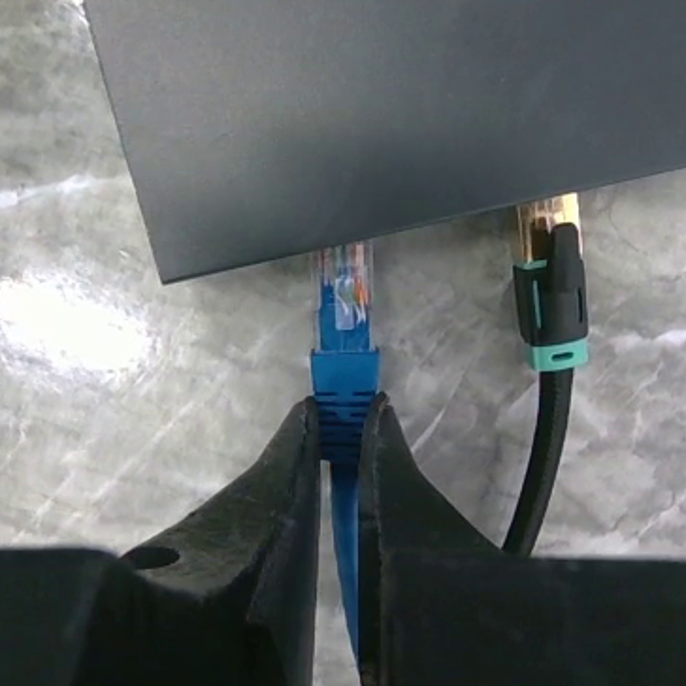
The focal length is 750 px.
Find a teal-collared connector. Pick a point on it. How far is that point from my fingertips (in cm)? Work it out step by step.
Where the fingertips would meet: at (343, 424), depth ≈ 14.9 cm
Teal-collared connector: at (551, 287), depth ≈ 14.0 cm
Forward = object depth - fingertip depth = 14.0 - 14.9 = -0.9 cm
Right of the fingertips ≈ 3.9 cm
Down from the fingertips ≈ -2.7 cm
Straight-line distance = √(forward² + right² + down²) = √((-0.9)² + 3.9² + (-2.7)²) = 4.8 cm
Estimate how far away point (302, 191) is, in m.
0.12
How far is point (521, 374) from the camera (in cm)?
16.1
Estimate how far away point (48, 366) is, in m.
0.15
